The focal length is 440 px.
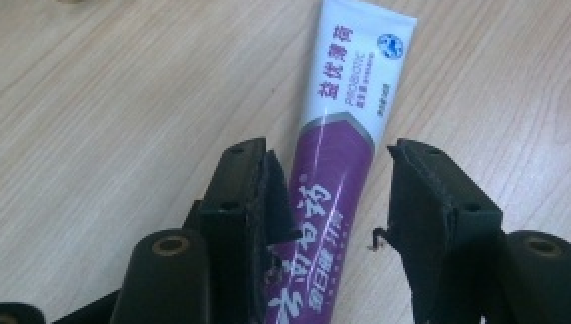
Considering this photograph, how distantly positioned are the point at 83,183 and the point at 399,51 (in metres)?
0.151

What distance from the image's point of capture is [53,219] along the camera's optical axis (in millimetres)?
187

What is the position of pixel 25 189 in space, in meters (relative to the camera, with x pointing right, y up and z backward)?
(-0.114, -0.012, -0.190)

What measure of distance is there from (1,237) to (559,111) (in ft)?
0.833

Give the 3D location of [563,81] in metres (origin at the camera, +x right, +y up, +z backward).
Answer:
(0.131, 0.038, -0.201)

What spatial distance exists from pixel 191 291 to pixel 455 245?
4.4cm

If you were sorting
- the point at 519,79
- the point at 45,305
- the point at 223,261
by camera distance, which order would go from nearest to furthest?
the point at 223,261, the point at 45,305, the point at 519,79

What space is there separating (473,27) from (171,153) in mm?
155

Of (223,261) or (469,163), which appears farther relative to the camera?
(469,163)

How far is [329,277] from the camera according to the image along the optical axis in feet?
0.515

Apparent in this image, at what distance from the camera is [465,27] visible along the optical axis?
20.8 centimetres

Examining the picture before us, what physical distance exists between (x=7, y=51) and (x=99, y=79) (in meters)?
0.048

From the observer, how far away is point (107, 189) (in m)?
0.190

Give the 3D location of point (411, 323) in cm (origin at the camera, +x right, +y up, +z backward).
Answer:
(5.1, -6.6, -17.5)

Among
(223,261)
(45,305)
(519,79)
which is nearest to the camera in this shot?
(223,261)

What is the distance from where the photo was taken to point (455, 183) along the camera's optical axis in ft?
0.265

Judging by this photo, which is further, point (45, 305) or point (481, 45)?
point (481, 45)

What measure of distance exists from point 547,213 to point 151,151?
6.90 inches

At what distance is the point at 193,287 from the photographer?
0.204ft

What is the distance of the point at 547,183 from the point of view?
189 mm

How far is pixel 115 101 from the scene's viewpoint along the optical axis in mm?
200

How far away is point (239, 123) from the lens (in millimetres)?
197

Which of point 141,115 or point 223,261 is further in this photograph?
point 141,115
